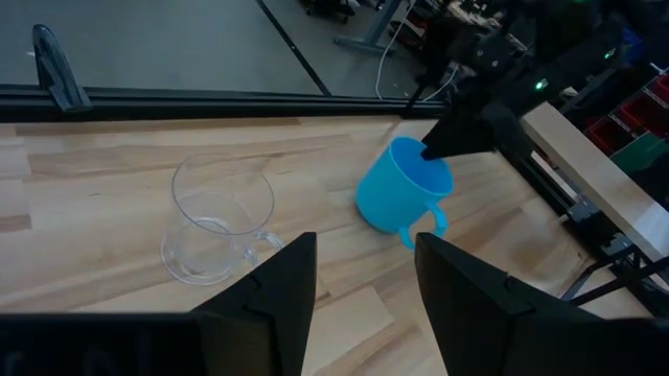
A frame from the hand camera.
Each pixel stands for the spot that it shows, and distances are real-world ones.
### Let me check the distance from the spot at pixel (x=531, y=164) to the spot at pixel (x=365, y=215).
Straight line: 55.0 cm.

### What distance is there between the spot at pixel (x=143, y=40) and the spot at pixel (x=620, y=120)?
My estimate is 349.4 cm.

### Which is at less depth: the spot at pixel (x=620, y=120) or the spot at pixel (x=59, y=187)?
The spot at pixel (x=59, y=187), I think.

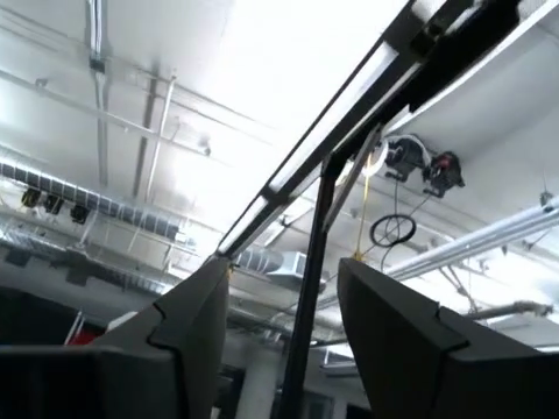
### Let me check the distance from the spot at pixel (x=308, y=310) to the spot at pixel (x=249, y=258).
Straight line: 332.4 cm.

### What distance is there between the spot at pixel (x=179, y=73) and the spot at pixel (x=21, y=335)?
My estimate is 347.7 cm.

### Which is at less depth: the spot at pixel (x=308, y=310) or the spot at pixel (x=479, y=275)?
The spot at pixel (x=308, y=310), I think.

